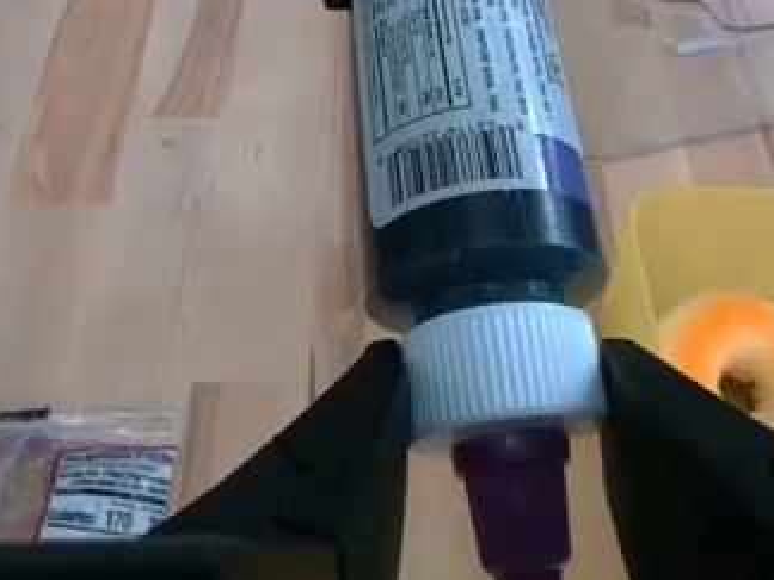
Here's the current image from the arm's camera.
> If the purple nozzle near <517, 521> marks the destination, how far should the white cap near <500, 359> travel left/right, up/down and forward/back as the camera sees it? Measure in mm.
Right: 2 millimeters, down: 19 millimeters, forward: 0 millimeters.
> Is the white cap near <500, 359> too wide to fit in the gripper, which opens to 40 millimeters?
No.
